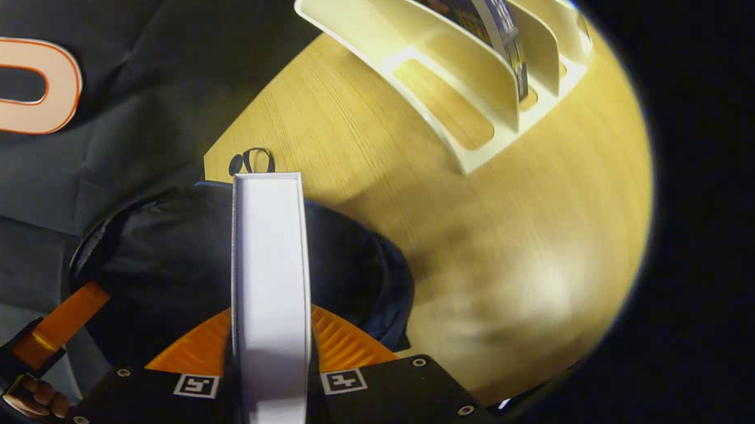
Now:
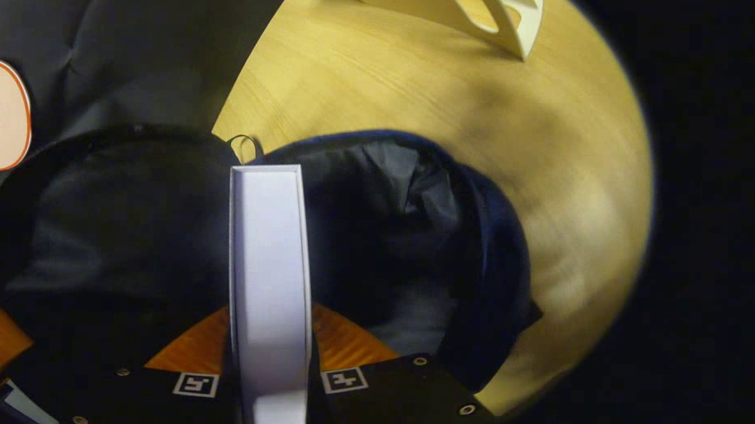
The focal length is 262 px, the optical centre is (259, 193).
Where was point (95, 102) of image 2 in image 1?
[136, 95]
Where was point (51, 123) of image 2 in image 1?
[93, 105]
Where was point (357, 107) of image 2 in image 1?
[342, 163]
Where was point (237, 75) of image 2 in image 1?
[260, 94]
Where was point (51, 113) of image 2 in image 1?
[97, 98]
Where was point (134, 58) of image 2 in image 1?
[181, 67]
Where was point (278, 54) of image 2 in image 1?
[300, 92]
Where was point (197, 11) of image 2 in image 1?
[245, 38]
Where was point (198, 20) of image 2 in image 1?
[244, 46]
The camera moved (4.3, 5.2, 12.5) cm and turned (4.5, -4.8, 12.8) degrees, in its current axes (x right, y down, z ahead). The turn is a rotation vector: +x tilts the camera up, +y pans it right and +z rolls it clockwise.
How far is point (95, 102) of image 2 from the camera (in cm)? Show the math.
Same point in image 1: (136, 95)
Lens distortion: too large to triangulate
Depth by eye ≈ 37.5 cm
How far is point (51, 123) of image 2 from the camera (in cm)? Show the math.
Same point in image 1: (93, 105)
Lens distortion: too large to triangulate
Depth by eye ≈ 34.7 cm
